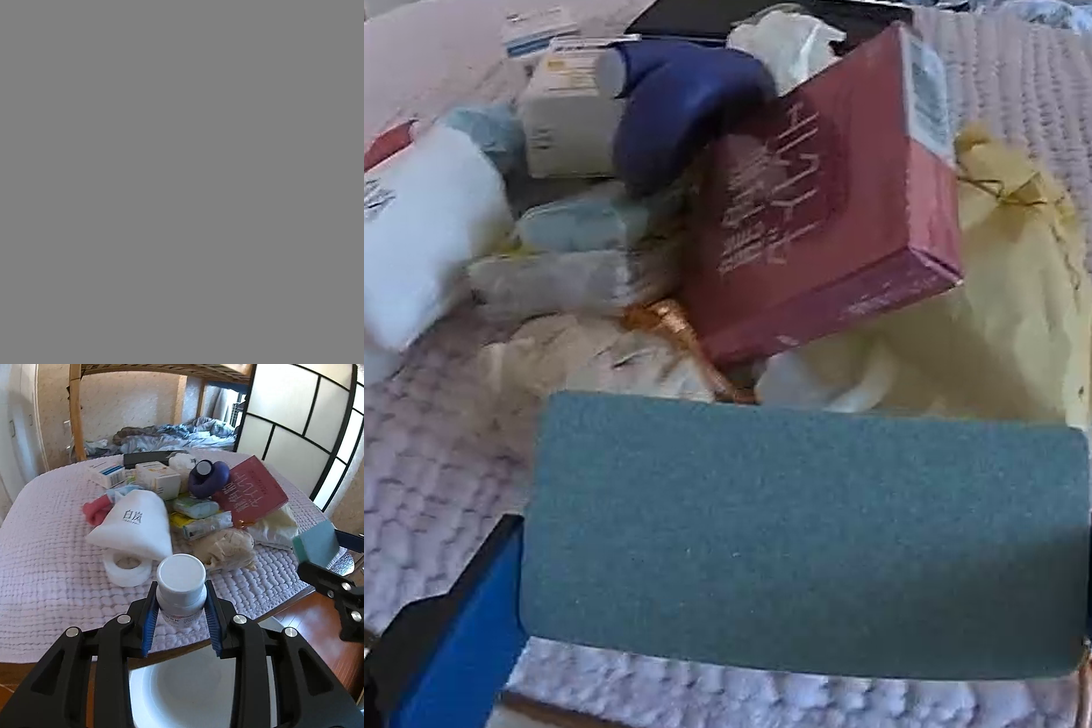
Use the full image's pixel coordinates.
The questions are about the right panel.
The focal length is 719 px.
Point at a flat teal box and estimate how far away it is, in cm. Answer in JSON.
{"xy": [807, 534], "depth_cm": 10.4}
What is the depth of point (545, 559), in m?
0.102
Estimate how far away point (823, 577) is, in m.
0.102
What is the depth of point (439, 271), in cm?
20.5
